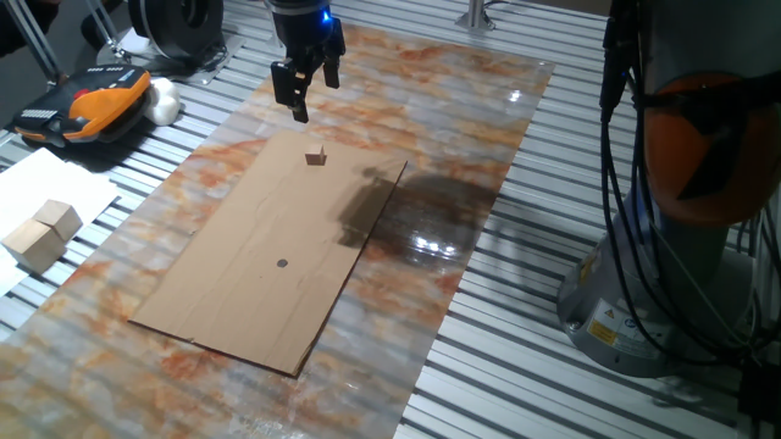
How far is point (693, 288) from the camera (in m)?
0.65
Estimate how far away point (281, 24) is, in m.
0.71
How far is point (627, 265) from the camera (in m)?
0.68
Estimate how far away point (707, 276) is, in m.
0.65
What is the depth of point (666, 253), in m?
0.65
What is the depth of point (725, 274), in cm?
65.3
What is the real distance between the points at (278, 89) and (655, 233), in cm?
50.7
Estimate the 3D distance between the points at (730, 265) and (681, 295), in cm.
6.5
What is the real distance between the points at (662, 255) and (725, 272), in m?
0.07
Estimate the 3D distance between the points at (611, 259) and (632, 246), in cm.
3.2
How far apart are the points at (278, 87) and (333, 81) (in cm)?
13.0
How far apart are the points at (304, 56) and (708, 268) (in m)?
0.56
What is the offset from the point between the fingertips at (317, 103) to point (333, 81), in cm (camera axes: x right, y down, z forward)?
2.2, -3.7, 1.5
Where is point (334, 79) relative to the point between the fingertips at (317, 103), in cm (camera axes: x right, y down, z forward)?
2.4, -3.8, 1.2
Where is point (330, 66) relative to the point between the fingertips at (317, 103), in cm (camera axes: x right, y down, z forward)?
1.8, -5.4, -0.1
